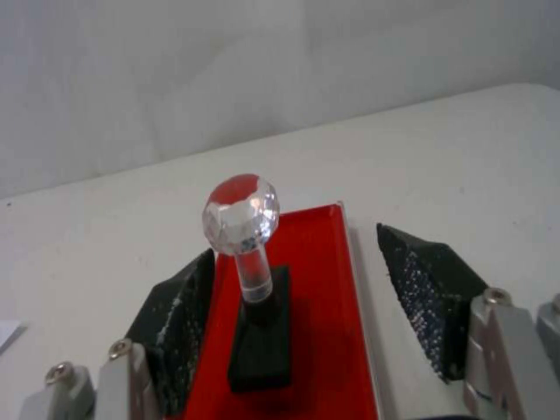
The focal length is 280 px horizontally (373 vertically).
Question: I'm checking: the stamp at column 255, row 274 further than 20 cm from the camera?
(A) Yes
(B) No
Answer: B

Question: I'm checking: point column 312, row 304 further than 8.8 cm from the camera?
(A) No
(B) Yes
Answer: B

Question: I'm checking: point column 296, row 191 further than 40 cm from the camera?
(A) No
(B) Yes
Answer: A

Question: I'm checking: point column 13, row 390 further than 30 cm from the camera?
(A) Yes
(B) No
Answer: B

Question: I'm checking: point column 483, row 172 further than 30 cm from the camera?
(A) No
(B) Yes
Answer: A

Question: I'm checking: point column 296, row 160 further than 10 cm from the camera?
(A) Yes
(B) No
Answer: A

